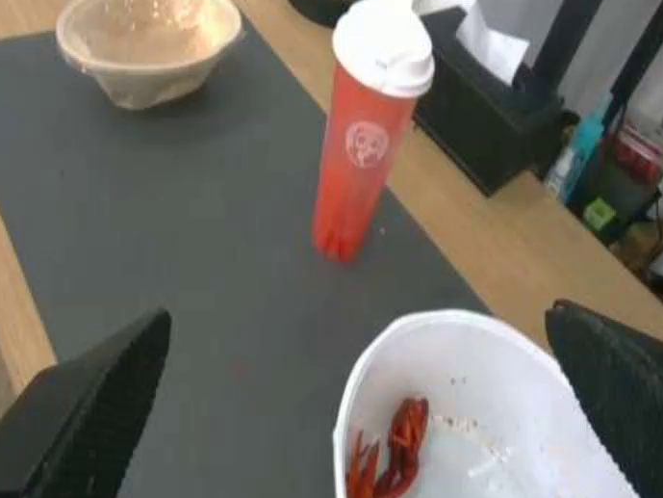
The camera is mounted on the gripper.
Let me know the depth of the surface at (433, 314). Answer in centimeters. approximately 38.7 cm
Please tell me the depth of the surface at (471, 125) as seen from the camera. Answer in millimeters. approximately 643 mm
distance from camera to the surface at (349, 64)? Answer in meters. approximately 0.387 m
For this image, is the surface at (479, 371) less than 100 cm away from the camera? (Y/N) Y
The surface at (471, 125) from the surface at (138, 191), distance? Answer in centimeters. approximately 43.1 cm
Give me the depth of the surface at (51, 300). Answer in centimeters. approximately 39.9 cm
